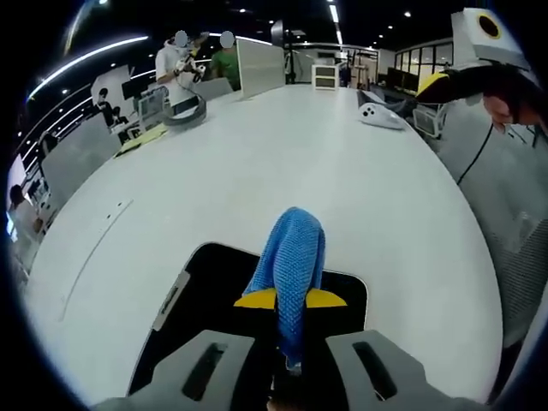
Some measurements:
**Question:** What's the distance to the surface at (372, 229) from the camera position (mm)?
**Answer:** Maybe 175 millimeters.

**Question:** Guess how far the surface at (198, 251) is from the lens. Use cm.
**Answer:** Maybe 16.0 centimeters.

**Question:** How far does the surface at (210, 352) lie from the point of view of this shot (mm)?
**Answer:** 46 millimeters or so.

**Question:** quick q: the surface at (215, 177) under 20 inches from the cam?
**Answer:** yep

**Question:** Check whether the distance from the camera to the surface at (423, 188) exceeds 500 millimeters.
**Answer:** nope

